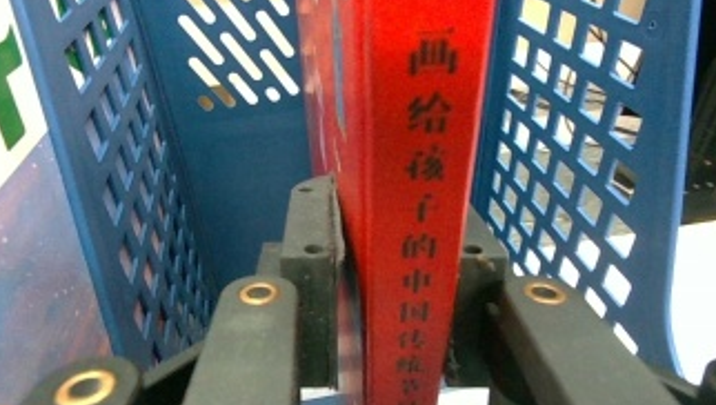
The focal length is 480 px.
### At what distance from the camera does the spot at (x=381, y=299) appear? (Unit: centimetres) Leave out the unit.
6.9

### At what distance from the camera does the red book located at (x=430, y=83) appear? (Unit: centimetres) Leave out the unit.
5.2

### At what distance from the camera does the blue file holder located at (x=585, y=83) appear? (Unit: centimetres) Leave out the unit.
17.5

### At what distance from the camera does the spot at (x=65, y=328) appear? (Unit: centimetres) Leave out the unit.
10.7

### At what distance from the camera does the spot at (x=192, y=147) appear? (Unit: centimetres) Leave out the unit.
23.8

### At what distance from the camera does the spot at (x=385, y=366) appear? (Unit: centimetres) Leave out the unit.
7.6

